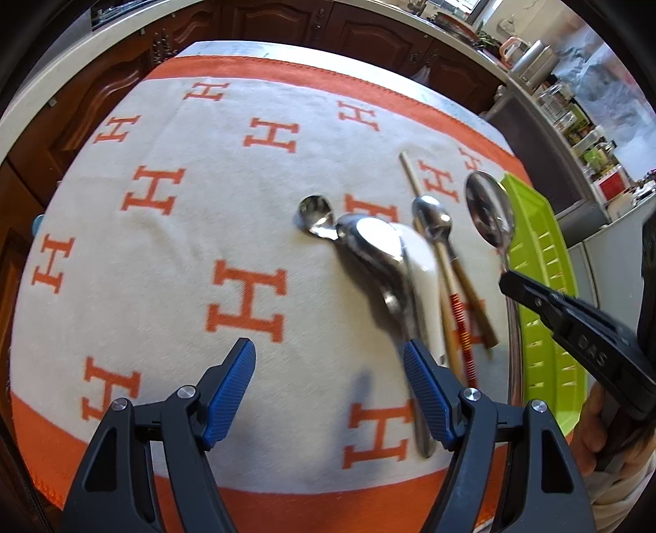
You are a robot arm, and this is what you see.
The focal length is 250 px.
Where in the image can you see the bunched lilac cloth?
not in this picture
In this image, is the orange-and-cream patterned cloth at (x=185, y=246) over 20 centimeters away from the camera? Yes or no?
no
